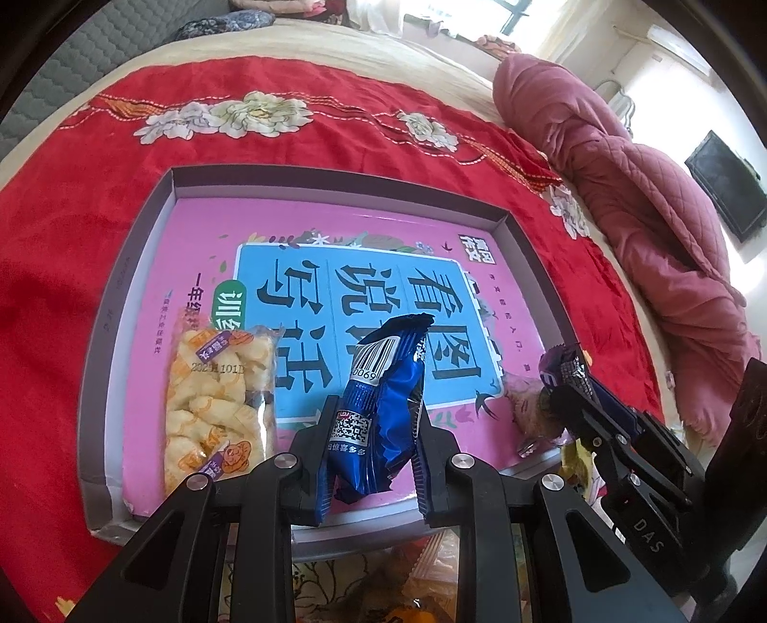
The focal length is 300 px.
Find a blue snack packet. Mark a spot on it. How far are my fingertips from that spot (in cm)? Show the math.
Where the fingertips would meet: pixel (376, 405), depth ≈ 13.1 cm
Blue snack packet: pixel (377, 420), depth ≈ 9.0 cm
Forward = object depth − fingertip depth = 9.0 − 13.1 = -4.1 cm
Right of the fingertips ≈ 0.0 cm
Down from the fingertips ≈ -0.6 cm
Total distance = √(forward² + right² + down²) = √((-4.1)² + 0.0² + (-0.6)²) = 4.1 cm
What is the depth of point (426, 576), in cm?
8.1
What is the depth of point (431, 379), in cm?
17.0
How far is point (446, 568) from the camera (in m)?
0.083
